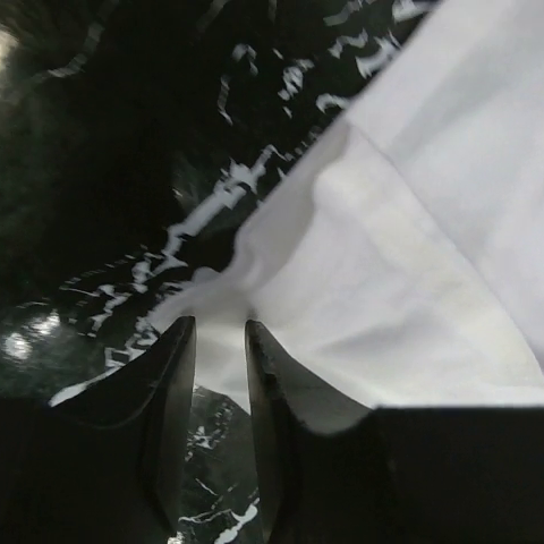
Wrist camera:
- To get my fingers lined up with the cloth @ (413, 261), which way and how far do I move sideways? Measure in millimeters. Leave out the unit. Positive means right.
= 74
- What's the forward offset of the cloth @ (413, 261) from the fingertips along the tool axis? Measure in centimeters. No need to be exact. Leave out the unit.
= 3
